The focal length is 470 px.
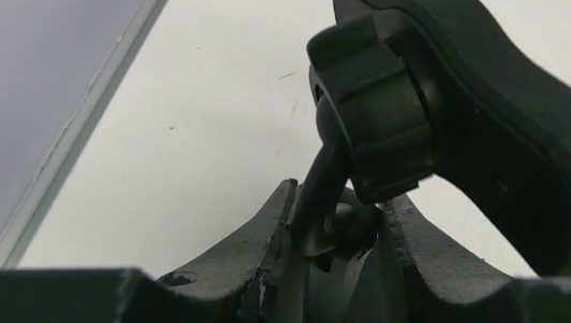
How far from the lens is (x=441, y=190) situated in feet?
0.98

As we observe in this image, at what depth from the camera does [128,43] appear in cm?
38.1

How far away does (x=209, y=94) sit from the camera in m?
0.34

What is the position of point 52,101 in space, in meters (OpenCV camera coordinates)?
(-0.158, -0.042, 0.342)

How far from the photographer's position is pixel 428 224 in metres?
0.10

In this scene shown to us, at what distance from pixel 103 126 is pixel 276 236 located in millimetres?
264

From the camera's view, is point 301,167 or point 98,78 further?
point 98,78

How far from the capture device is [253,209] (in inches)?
11.90

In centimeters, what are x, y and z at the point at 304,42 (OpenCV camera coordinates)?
(1.5, -9.0, 35.1)

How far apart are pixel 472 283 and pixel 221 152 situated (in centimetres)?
26.1

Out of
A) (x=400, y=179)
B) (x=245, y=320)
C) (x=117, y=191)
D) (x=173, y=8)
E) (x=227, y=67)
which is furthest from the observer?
(x=173, y=8)

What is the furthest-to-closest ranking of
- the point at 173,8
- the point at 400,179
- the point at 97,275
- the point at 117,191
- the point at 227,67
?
1. the point at 173,8
2. the point at 227,67
3. the point at 117,191
4. the point at 400,179
5. the point at 97,275

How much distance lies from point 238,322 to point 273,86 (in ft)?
0.95

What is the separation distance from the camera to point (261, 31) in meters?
0.36

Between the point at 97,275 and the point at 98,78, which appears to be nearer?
the point at 97,275

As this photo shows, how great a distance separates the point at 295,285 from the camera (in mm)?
106

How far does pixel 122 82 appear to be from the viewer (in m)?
0.34

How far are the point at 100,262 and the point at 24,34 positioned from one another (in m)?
0.15

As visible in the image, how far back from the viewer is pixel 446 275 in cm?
7.3

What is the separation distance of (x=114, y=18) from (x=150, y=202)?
0.546ft

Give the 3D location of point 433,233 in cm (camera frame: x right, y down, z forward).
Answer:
(3.1, 1.5, 9.5)

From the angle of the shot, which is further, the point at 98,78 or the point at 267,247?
the point at 98,78

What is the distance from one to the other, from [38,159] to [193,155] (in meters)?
0.10
